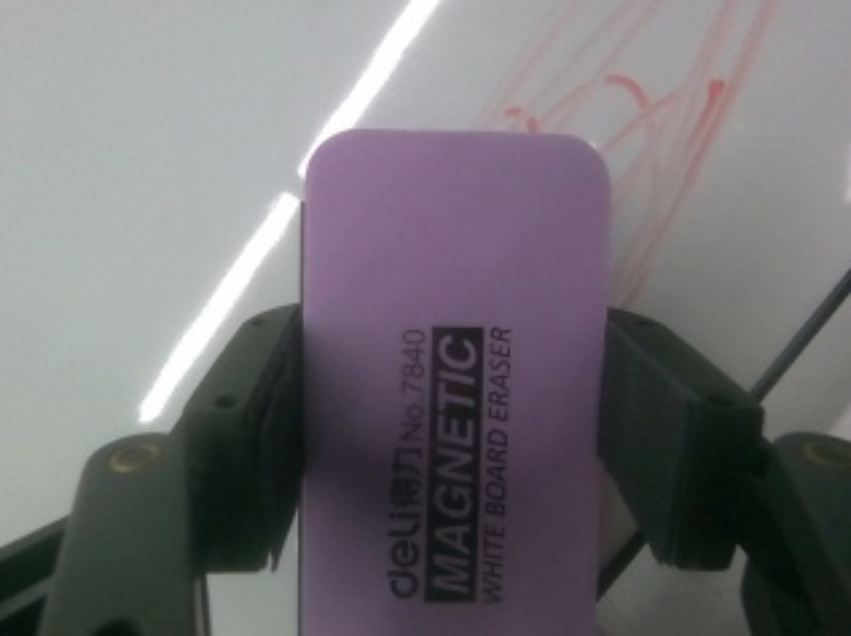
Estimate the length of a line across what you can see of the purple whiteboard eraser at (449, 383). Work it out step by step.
Physical size ≈ 4.2 cm
Opposite edges: (308, 383), (598, 385)
Size in pixels = sqrt((598 - 308)^2 + (385 - 383)^2) = 290 px
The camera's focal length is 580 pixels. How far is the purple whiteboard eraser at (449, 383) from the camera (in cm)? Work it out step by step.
Depth = focal length * physical size / size in pixels = 580 * 4.2 / 290 = 8.4 cm
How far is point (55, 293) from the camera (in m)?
0.126
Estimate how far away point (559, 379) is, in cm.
8.3
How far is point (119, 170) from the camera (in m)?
0.125
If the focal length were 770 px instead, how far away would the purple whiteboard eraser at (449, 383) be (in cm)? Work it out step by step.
Depth = focal length * physical size / size in pixels = 770 * 4.2 / 290 = 11.2 cm
